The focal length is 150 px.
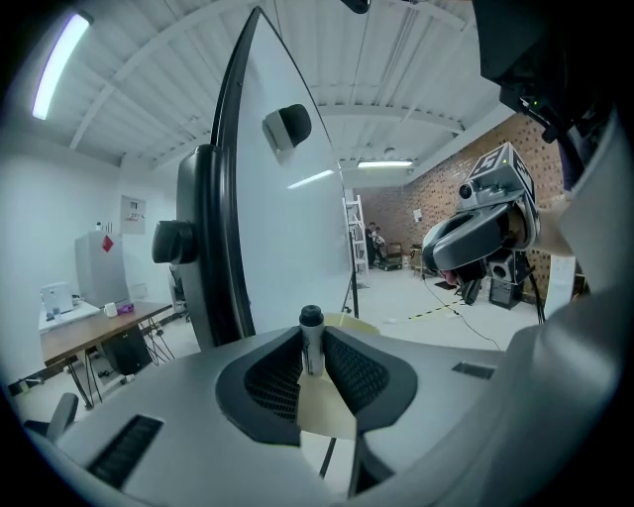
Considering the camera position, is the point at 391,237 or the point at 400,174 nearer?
the point at 400,174

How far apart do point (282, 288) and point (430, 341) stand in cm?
185.6

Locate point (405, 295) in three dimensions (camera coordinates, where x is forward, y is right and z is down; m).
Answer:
(2.367, 1.650, 0.829)

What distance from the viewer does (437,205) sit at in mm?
2723

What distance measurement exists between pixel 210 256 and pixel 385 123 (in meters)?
3.05

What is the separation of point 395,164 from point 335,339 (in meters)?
3.48

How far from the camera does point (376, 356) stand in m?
0.06

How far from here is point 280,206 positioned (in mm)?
184

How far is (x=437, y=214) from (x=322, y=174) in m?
3.64

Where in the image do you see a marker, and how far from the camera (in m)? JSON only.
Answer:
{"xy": [311, 341], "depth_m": 0.102}

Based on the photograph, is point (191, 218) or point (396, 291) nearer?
point (191, 218)

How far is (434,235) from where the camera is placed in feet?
0.50

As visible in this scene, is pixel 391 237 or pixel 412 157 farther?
pixel 391 237

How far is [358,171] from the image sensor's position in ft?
11.35

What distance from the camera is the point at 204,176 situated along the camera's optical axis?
3.06 inches

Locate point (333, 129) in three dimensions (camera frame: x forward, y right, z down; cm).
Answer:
(209.5, 33.4, -201.4)

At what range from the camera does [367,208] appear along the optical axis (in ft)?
14.24

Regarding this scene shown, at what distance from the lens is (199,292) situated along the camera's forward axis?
0.08 m
